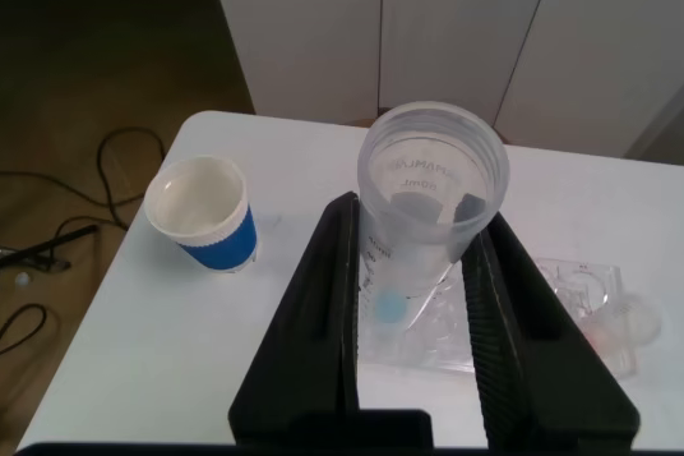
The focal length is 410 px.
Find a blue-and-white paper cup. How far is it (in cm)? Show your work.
Position in the image: (194, 206)
Endpoints: (187, 160), (210, 268)
Apparent size = sqrt((210 - 187)^2 + (268 - 160)^2) = 110 px
Physical size ≈ 9.3 cm
Distance = focal length * physical size / apparent size = 410 * 9.3 / 110 = 34.7 cm
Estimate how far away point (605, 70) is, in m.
0.958
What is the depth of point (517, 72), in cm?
118.9
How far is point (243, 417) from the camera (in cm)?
6.4
